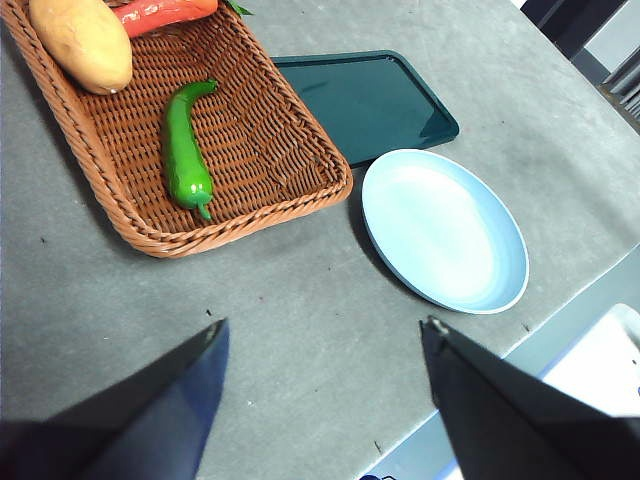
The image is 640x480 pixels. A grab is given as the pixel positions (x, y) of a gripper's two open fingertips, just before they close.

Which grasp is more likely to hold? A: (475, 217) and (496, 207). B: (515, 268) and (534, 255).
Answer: A

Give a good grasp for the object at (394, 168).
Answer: [[352, 256], [389, 237]]

